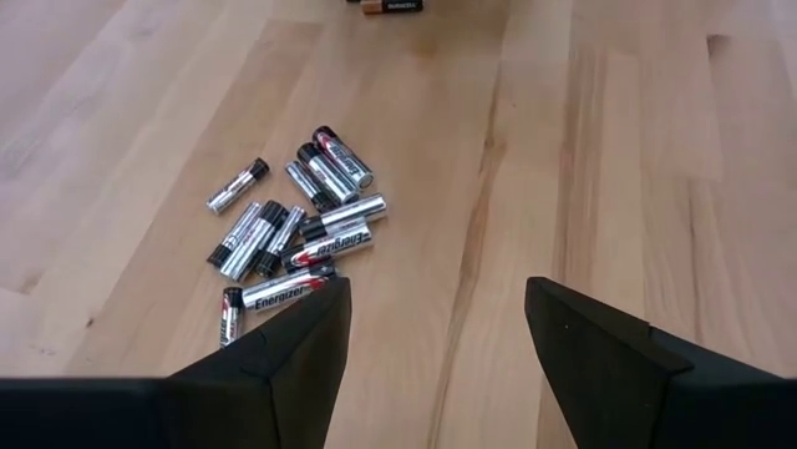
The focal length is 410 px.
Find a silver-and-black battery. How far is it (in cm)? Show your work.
Position in the image: (262, 231)
Opposite edges: (229, 277), (280, 205)
Span in the image = √((280 − 229)² + (277 − 205)²) = 88 px
Real span ≈ 4.8 cm
Depth = focal length × real span ÷ span in the image = 410 × 4.8 ÷ 88 = 22.4 cm
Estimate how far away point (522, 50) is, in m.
0.298
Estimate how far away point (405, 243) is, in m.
0.230
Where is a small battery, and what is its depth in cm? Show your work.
Position in the image: (300, 282)
Opposite edges: (243, 303), (335, 272)
Span in the image = √((335 − 243)² + (303 − 272)²) = 97 px
Real span ≈ 5.1 cm
Depth = focal length × real span ÷ span in the image = 410 × 5.1 ÷ 97 = 21.6 cm
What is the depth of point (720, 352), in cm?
19.4
